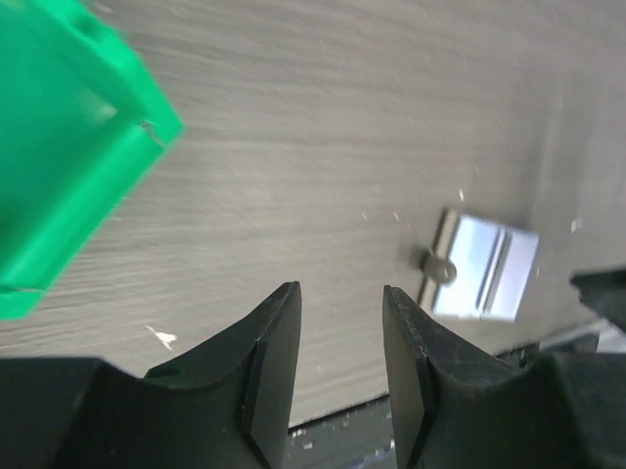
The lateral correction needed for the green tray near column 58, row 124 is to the left.
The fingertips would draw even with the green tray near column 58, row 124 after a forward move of 9cm.
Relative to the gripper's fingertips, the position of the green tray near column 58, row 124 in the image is higher.
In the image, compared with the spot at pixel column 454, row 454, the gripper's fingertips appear higher.
